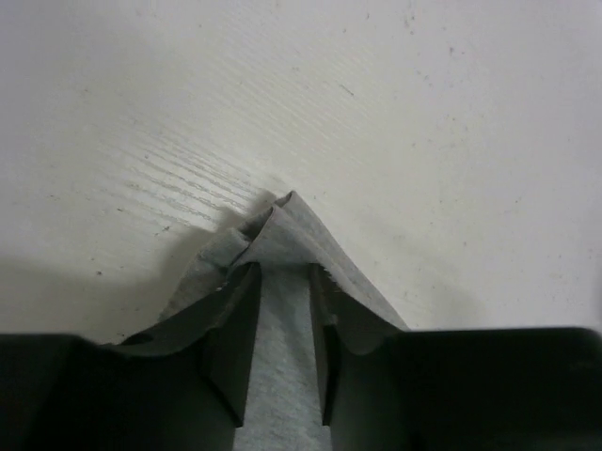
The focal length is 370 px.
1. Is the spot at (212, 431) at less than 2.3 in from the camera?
no
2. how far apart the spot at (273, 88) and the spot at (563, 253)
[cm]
around 33.6 cm
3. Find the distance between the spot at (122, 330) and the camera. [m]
around 0.134 m
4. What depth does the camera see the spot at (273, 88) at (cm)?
around 16.3 cm
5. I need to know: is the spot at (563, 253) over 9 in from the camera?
yes
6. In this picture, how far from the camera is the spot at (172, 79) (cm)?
around 13.9 cm
